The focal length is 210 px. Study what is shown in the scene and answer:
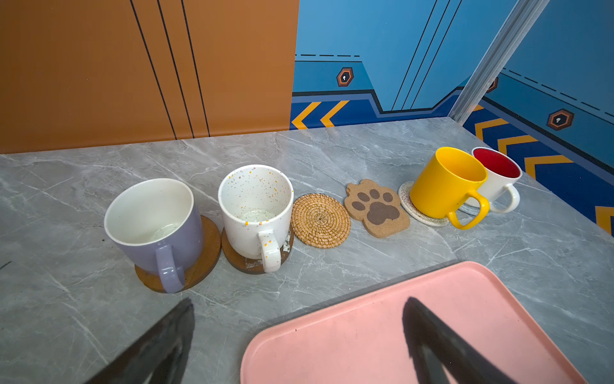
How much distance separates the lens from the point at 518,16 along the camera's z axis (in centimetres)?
54.9

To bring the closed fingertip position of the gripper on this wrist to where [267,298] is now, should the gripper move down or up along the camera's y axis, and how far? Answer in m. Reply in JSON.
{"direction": "down", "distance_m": 0.084}

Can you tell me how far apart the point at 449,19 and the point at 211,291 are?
2.419 feet

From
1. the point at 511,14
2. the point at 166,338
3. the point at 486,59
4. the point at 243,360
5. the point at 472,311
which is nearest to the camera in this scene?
the point at 166,338

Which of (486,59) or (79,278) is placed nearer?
(79,278)

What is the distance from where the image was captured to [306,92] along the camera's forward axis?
1.737 feet

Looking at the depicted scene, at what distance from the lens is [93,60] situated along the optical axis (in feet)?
1.199

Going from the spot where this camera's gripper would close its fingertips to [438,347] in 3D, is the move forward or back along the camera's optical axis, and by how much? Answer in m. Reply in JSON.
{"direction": "back", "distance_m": 0.023}

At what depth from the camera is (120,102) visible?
1.377 feet

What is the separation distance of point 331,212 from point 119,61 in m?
0.448

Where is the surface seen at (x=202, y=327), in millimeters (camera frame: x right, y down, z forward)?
(-114, 154, 254)

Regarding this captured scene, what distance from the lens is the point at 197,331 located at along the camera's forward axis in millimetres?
252

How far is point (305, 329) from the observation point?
26.2cm

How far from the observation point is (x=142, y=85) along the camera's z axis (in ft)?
1.356

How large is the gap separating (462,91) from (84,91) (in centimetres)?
97.6

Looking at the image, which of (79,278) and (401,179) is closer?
(79,278)

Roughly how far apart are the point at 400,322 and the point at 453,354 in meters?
0.258

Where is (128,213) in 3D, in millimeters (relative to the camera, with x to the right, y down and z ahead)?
(-201, 28, 254)

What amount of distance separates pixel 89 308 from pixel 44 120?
37.0 cm

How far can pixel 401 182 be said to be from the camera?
465 millimetres

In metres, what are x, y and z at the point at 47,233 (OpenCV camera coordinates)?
(-0.358, 0.061, 0.306)

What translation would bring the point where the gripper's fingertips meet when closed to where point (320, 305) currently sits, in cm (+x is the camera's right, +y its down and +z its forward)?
(2.9, 9.4, 19.1)

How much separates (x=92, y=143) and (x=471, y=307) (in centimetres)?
73.6

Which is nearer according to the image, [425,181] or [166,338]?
[166,338]

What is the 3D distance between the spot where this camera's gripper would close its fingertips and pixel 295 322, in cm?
19.2

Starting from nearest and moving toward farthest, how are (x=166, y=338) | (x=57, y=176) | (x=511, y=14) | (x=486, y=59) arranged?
(x=166, y=338) → (x=57, y=176) → (x=511, y=14) → (x=486, y=59)

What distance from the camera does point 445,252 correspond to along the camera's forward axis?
0.360 metres
